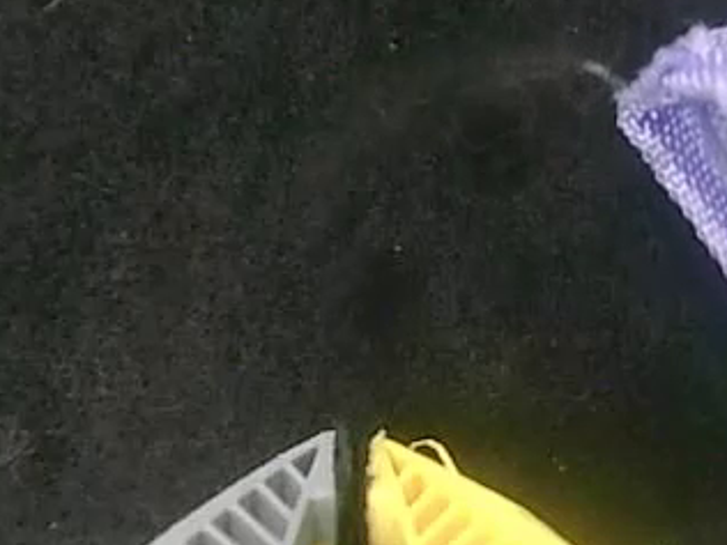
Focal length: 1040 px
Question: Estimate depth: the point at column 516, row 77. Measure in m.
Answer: Roughly 0.165 m from the viewpoint.

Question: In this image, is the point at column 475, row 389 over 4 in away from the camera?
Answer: Yep.

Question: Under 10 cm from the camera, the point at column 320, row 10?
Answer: Nope.

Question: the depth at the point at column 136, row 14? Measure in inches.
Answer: Its depth is about 6.7 in.

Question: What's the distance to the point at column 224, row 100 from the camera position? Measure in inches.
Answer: Depth: 6.6 in.

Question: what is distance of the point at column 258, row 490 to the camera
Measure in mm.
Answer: Around 123 mm.

